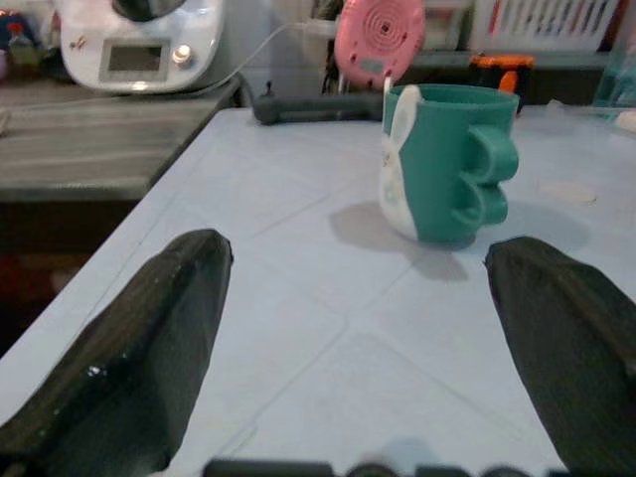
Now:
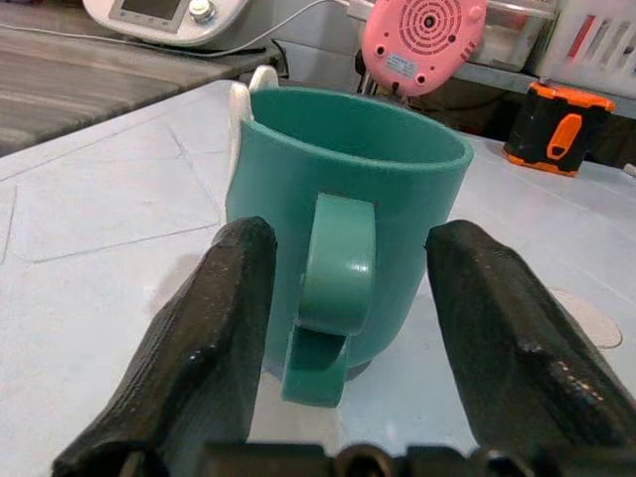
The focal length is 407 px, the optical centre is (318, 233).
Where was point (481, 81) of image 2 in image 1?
[431, 64]
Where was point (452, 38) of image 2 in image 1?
[405, 35]
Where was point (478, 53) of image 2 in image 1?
[423, 43]
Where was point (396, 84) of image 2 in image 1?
[371, 80]
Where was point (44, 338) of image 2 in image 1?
[315, 261]
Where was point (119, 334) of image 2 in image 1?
[349, 251]
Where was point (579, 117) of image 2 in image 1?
[515, 73]
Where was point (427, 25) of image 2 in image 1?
[385, 29]
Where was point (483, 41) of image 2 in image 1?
[425, 33]
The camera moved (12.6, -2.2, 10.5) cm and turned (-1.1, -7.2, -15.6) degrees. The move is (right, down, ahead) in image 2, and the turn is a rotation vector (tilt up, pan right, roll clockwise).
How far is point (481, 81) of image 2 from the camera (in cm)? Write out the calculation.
Same point in image 1: (431, 64)
Lens distortion: small
Corrected for the turn = (431, 64) rotated by (1.1, 7.2, 15.6) degrees = (535, 92)
Disparity in x = 535 - 481 = 54 px
Pixels from centre = 535 - 318 = 217 px
Depth = (focal length · move right - pixels from centre · move ahead) / disparity = (407 · 12.6 - 217 · 10.5) / 54 = (5128.2 - 2278.5) / 54 = 2849.7 / 54 = 52.8 cm
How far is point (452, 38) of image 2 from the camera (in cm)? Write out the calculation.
Same point in image 1: (405, 35)
Lens distortion: small
Corrected for the turn = (405, 35) rotated by (1.1, 7.2, 15.6) degrees = (516, 56)
Disparity in x = 516 - 452 = 64 px
Pixels from centre = 516 - 318 = 198 px
Depth = (focal length · move right - pixels from centre · move ahead) / disparity = (407 · 12.6 - 198 · 10.5) / 64 = (5128.2 - 2079) / 64 = 3049.2 / 64 = 47.6 cm
